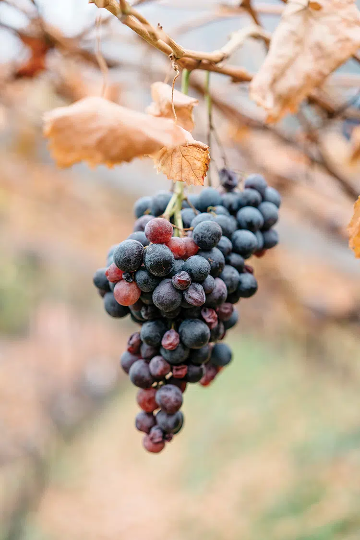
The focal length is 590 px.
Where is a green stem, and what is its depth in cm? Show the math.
Pixel: (209, 117)
Opposite edges: (207, 71), (210, 186)
Apparent span = √((210 - 207)² + (186 - 71)²) = 115 px
Physical span ≈ 6.8 cm
Depth = focal length × physical span / apparent span = 590 × 6.8 / 115 = 34.9 cm
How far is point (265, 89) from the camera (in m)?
0.321
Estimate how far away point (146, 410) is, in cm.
34.8
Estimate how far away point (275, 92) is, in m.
0.325
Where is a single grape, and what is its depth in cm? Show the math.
Pixel: (167, 296)
Opposite edges: (161, 281), (172, 310)
Apparent span = √((172 - 161)² + (310 - 281)²) = 31 px
Physical span ≈ 1.5 cm
Depth = focal length × physical span / apparent span = 590 × 1.5 / 31 = 28.5 cm
